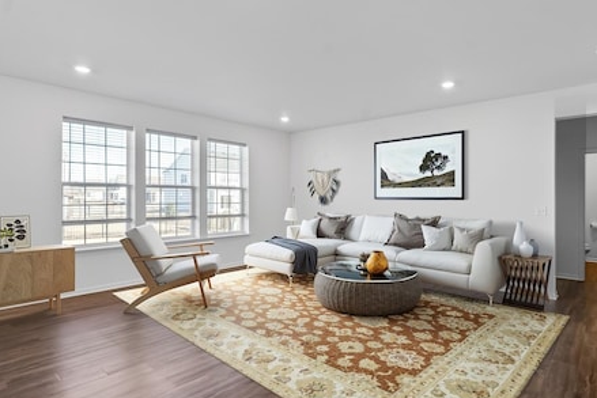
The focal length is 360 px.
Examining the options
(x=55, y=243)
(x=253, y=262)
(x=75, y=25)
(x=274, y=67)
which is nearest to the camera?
(x=75, y=25)

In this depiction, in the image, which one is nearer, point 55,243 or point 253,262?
point 55,243

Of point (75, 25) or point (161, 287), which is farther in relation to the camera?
point (161, 287)

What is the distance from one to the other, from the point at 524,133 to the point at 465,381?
3543mm

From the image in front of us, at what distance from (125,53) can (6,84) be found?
1.83 m

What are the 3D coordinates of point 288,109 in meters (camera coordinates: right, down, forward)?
(-0.12, -1.39, 5.68)

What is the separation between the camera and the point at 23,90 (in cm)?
452

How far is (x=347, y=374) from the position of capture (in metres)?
2.47

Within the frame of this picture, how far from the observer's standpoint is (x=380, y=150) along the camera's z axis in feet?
20.0

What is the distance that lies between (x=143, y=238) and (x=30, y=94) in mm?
2256

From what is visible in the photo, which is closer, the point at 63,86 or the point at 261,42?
the point at 261,42

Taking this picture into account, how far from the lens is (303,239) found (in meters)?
6.05

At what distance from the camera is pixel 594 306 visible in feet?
12.8

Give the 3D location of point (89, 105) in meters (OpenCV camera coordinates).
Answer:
(-2.72, -1.23, 5.01)

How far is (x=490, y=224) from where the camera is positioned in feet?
15.0

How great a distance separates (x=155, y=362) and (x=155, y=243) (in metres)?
1.79

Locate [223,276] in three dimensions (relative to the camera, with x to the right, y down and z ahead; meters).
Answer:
(-1.12, 1.20, 5.67)

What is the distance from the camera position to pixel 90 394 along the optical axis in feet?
7.79

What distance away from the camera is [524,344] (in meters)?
2.88

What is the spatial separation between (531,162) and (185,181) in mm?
5121

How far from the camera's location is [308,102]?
5.27 metres

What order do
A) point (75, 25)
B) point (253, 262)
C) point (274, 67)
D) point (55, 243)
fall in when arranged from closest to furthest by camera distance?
1. point (75, 25)
2. point (274, 67)
3. point (55, 243)
4. point (253, 262)

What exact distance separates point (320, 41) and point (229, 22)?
796 millimetres
